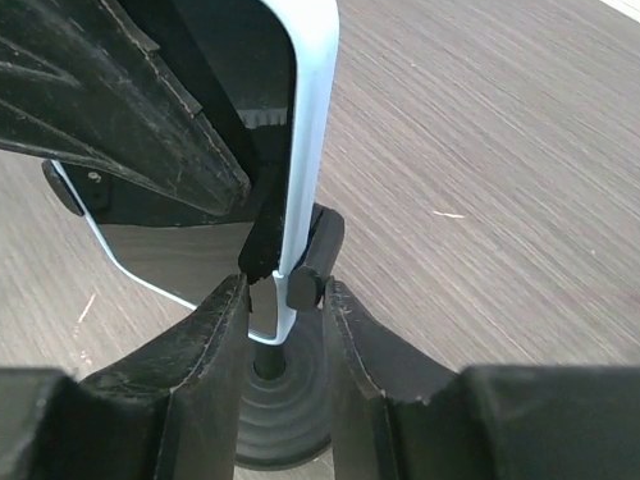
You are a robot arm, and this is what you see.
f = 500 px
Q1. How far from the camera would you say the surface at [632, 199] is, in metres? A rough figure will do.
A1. about 0.42 metres

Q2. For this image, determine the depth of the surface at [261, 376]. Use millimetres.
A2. about 322 millimetres

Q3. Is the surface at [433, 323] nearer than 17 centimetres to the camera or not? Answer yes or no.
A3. no

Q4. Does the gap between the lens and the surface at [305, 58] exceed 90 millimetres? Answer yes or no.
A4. no

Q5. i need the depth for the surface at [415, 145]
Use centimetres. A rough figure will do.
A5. about 45 centimetres

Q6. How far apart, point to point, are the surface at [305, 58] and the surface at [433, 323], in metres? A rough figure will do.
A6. about 0.32 metres

